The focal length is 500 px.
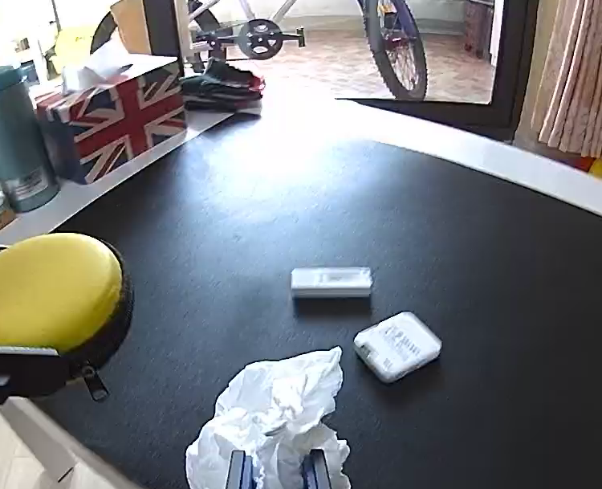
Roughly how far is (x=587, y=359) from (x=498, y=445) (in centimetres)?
10.7

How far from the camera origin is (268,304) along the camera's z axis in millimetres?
346

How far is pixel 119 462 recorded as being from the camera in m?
0.245

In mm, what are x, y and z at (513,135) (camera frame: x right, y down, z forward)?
(718, -398, 1560)

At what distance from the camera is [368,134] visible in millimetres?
574

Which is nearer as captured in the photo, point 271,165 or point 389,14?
point 271,165

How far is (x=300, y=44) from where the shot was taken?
69.12 inches

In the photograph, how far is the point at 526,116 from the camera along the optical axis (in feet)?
4.845

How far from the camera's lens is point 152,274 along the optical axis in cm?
37.9

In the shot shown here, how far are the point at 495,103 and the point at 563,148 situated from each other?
12.31 inches

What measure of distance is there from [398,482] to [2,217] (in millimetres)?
456

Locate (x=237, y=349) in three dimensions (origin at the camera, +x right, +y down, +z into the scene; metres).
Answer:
(-0.041, 0.068, 0.313)

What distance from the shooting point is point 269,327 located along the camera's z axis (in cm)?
32.8

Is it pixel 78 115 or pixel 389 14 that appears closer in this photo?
pixel 78 115

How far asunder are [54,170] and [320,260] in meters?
0.349

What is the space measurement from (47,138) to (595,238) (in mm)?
570

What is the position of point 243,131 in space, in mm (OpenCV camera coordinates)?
(-68, -140, 593)

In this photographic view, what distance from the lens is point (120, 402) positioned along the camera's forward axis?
0.279 m

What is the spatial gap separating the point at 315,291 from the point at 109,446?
0.570 feet

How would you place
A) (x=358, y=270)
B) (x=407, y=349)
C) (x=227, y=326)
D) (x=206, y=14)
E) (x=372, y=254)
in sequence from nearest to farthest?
(x=407, y=349) → (x=227, y=326) → (x=358, y=270) → (x=372, y=254) → (x=206, y=14)

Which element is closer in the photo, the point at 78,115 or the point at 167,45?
the point at 78,115

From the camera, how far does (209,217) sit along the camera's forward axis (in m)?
0.439

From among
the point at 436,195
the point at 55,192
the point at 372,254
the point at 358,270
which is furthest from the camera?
the point at 55,192
